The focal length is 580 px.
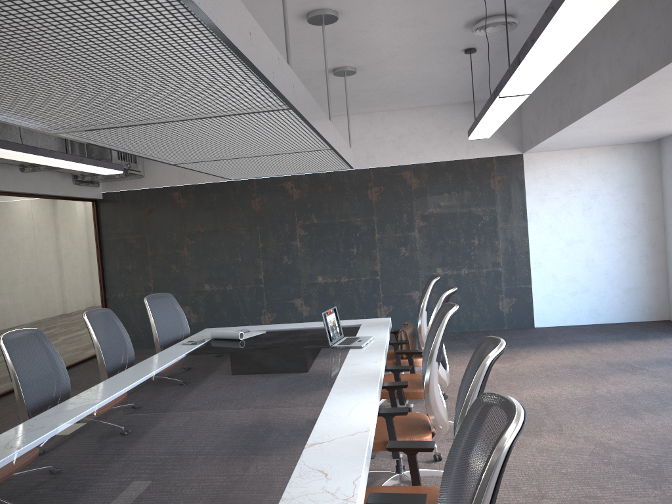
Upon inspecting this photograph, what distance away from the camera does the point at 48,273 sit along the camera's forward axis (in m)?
7.92

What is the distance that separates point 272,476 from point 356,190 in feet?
22.4

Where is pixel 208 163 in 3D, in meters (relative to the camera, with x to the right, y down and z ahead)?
(-1.10, -0.77, 5.02)

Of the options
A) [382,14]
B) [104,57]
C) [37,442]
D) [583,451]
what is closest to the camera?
[104,57]

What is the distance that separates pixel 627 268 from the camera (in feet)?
27.3

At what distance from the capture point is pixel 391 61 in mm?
6037

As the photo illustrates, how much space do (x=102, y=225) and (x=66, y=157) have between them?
13.8 feet

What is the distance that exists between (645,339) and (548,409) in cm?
306

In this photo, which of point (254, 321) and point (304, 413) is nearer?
point (304, 413)

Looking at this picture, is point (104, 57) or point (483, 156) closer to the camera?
point (104, 57)

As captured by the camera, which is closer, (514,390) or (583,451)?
(583,451)

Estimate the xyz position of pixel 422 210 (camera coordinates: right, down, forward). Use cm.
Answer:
(128, -62, 865)

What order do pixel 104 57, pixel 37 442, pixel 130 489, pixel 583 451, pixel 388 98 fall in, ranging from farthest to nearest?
pixel 388 98, pixel 583 451, pixel 37 442, pixel 130 489, pixel 104 57

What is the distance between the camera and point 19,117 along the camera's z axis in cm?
281

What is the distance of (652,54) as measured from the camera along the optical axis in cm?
396

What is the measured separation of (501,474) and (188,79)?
1.89 m

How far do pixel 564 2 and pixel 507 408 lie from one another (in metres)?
1.64

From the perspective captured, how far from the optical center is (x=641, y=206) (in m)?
8.27

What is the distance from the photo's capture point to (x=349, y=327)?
5388 mm

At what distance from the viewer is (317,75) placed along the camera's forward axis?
20.9 ft

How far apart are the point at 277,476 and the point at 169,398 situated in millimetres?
1440

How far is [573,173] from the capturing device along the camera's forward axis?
8360 mm

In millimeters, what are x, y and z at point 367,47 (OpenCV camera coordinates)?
(295, -1936, 5510)
